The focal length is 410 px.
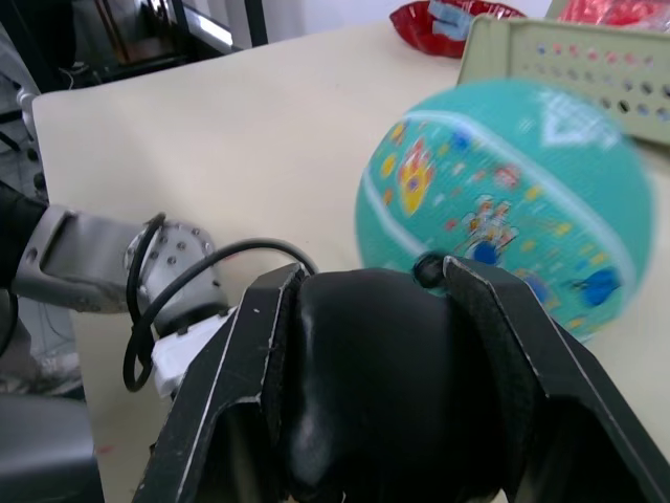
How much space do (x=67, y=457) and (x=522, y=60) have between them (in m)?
0.666

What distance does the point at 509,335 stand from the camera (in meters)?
0.063

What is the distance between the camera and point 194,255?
0.262 meters

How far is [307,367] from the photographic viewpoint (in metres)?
0.067

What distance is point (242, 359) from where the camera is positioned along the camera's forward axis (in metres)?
0.061

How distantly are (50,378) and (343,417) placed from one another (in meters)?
1.231

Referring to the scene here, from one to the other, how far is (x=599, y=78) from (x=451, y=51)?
0.964 ft

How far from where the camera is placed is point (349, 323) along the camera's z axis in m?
0.072

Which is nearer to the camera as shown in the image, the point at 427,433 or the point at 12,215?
the point at 427,433

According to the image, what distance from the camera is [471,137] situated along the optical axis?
20.2 cm

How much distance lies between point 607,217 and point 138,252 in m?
0.257

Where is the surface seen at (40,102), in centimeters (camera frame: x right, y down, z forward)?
(-48.8, -24.2, 66.7)

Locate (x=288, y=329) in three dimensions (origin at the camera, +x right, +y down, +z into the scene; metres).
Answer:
(-0.008, 0.015, 0.074)

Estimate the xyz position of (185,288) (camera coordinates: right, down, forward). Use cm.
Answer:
(-8.9, 2.5, 24.5)

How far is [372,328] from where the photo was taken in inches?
2.83

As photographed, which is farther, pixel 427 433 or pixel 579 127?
pixel 579 127

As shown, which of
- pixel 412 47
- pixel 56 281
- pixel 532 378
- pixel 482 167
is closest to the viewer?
pixel 532 378

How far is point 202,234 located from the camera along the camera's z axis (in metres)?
0.278

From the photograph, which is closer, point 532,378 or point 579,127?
point 532,378

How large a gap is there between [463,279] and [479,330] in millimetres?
13

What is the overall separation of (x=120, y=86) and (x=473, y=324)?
0.795 m

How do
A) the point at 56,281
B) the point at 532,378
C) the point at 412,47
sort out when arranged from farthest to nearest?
the point at 412,47, the point at 56,281, the point at 532,378

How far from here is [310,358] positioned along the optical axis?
6.8cm
